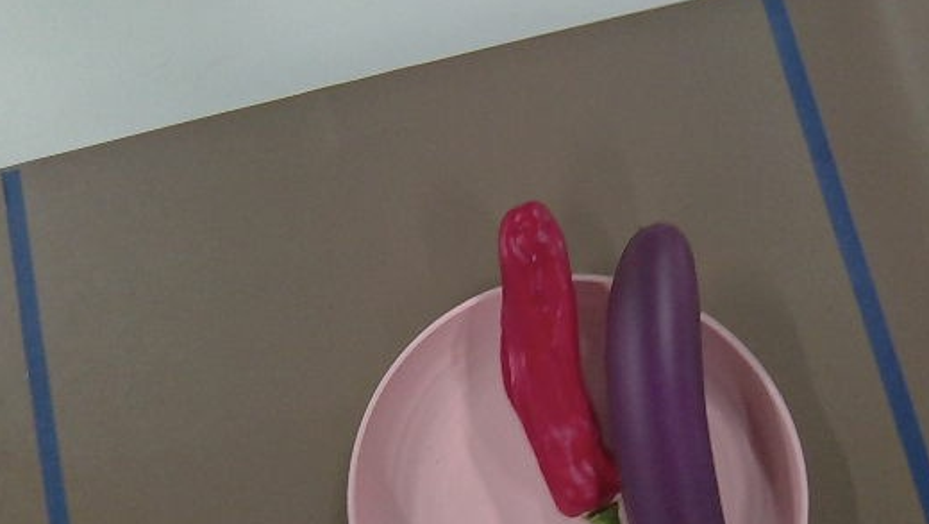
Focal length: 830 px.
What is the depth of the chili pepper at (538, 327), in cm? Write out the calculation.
Real size ≈ 13.2 cm
Endpoints: (511, 209), (581, 514)
Apparent size = √((581 − 511)² + (514 − 209)²) = 313 px
Distance from the camera = focal length × real size / apparent size = 830 × 13.2 / 313 = 35.0 cm
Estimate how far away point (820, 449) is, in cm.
38.6
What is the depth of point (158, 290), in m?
0.417
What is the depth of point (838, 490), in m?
0.383
